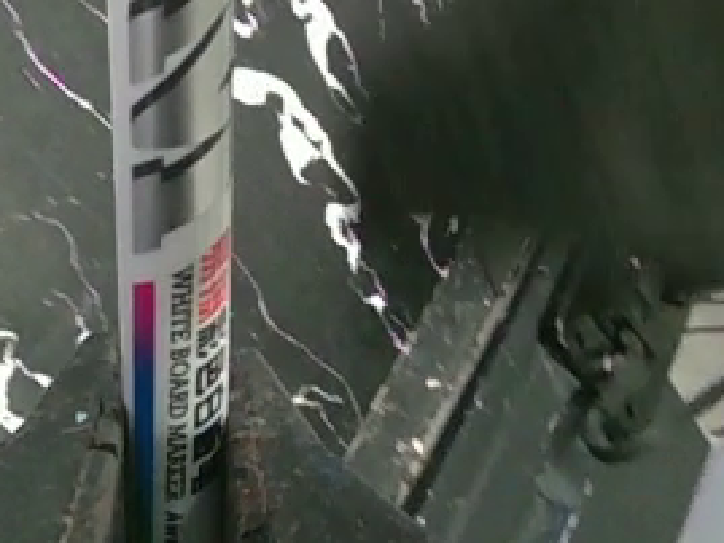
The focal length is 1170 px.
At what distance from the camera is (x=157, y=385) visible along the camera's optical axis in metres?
0.107

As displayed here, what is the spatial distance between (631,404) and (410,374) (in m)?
0.124

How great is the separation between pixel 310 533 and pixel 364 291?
0.315 meters

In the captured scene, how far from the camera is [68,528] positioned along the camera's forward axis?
0.085 meters

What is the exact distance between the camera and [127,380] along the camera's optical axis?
0.108m

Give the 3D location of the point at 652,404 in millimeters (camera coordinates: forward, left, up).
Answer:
(507, -118, -55)

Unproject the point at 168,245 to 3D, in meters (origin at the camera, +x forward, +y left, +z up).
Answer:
(0.099, 0.017, 0.002)

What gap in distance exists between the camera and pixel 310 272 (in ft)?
1.255

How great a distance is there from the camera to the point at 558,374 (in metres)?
0.475

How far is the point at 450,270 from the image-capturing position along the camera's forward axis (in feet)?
1.436

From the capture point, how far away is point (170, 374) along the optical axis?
106 mm

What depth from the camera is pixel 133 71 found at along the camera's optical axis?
90 millimetres

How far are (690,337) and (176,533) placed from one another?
1.547 feet

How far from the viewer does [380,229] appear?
1.354 ft

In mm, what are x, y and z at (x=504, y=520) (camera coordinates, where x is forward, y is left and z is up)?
(433, -49, -89)
